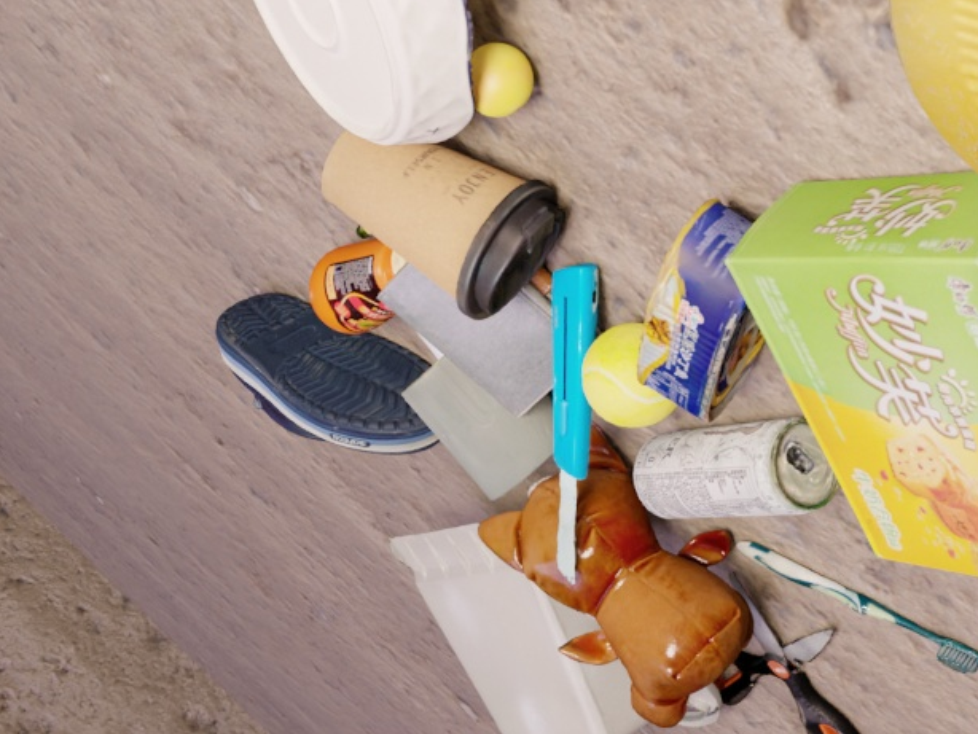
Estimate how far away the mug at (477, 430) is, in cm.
108.0
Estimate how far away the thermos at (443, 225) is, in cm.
88.9
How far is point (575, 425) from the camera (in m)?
0.944
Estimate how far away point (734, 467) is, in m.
0.887
